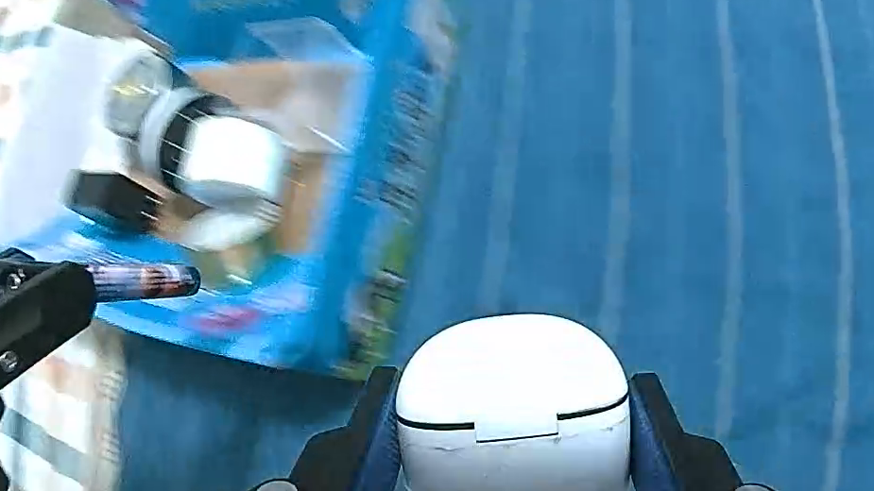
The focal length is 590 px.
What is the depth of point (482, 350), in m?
0.107
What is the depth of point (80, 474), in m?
0.357
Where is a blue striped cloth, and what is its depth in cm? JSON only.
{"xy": [708, 161], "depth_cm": 32.0}
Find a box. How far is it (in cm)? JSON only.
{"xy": [405, 124], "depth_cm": 29.8}
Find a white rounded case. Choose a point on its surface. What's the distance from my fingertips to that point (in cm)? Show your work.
Where the fingertips would meet: pixel (516, 398), depth ≈ 12.9 cm
White rounded case: pixel (514, 445), depth ≈ 9.8 cm
Ahead = object depth - fingertip depth = 9.8 - 12.9 = -3.1 cm
Right of the fingertips ≈ -0.1 cm
Down from the fingertips ≈ 0.0 cm
Total distance = √(ahead² + right² + down²) = √((-3.1)² + (-0.1)² + 0.0²) = 3.1 cm
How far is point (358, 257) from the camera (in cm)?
26.6
